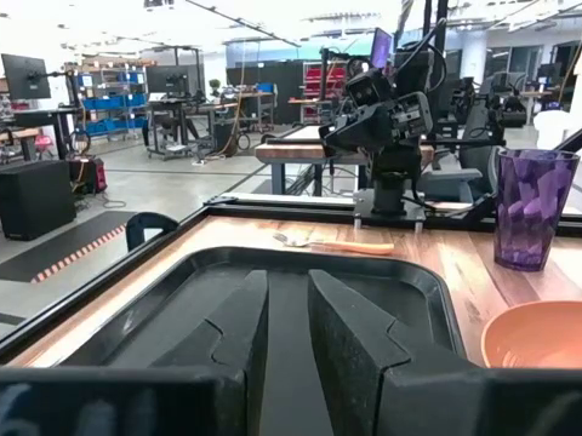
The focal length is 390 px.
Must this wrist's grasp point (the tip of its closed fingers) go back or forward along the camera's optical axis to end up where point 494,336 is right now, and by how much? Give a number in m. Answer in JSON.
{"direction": "forward", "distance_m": 0.283}

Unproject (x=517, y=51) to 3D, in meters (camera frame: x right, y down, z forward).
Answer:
(2.852, -2.115, 5.228)

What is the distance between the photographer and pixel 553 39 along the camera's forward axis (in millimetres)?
5165

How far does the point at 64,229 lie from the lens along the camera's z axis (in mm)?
3268

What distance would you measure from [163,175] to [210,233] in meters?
4.415

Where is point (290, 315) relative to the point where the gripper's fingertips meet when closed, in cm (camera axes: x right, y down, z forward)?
(-0.2, 9.5, 35.2)

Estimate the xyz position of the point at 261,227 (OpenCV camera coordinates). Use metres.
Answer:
(-0.060, 0.018, 0.770)

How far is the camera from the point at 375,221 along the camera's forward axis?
74.8 centimetres

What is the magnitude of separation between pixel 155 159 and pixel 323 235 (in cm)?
530.8

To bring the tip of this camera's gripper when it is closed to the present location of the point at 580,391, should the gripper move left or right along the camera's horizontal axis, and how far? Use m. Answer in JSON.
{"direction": "right", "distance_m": 0.026}

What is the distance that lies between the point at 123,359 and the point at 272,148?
61.64 inches

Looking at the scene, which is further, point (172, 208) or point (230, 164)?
point (230, 164)

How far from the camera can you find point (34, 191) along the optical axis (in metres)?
3.004

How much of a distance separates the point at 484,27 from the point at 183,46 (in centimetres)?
397.0

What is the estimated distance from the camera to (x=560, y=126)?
4943 millimetres

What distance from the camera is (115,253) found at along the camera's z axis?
277.9 centimetres

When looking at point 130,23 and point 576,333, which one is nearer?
point 576,333

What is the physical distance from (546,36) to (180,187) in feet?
15.989

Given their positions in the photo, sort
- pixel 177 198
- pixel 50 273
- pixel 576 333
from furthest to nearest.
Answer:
pixel 177 198
pixel 50 273
pixel 576 333

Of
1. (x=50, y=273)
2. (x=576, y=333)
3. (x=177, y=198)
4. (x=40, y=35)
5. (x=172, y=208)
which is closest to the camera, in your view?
(x=576, y=333)

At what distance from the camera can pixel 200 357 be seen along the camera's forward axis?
0.060 m

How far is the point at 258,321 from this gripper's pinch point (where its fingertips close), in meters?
0.036

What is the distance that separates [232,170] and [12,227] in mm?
2549

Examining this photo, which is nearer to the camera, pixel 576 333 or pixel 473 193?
pixel 576 333

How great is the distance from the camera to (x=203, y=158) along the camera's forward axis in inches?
216.01

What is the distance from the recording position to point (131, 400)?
0.034m

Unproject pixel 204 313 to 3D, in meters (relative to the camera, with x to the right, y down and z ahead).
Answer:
(-0.106, 0.116, 0.471)
